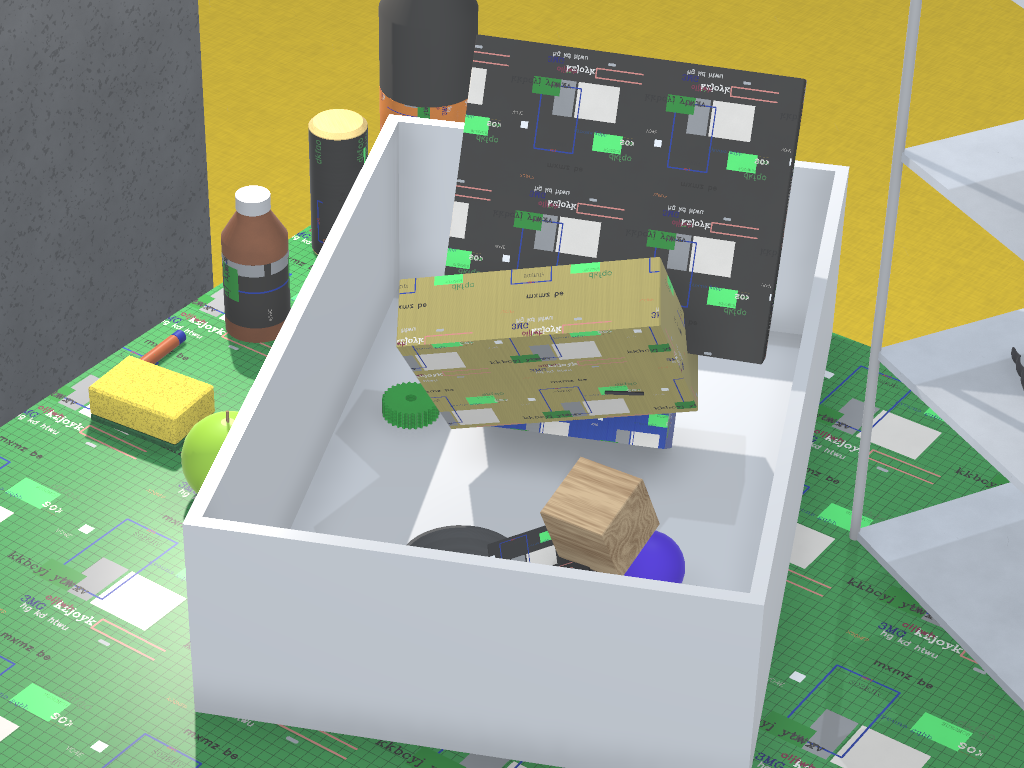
I need to know which is nearer the camera, the gear @ (408, 406) or the block @ (600, 517). Tell me briefly.
That would be the block.
Pixel (994, 91) farther than pixel (362, 275) by? Tell me briefly.
Pixel (994, 91) sits 2.23 m further back.
Compute the depth of pixel (760, 69) in camera coordinates. Tell me briefly.
Roughly 4.49 m from the viewpoint.
Would you say the box @ (631, 177) sits under 1.2 m away from the camera? Yes or no?
no
Find the distance between pixel (193, 205) and the camera. Tell me briefly.
I'd say 2.74 m.
